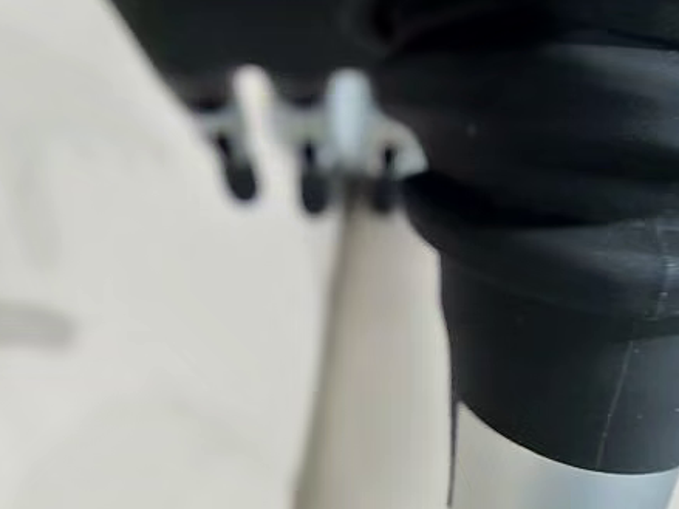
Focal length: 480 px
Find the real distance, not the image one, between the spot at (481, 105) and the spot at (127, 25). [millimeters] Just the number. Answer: 72
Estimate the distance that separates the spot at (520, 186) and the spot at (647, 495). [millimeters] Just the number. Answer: 65
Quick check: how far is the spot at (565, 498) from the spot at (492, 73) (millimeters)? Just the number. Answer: 70
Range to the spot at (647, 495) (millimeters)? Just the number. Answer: 83
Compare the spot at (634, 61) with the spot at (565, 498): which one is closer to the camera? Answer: spot at (634, 61)
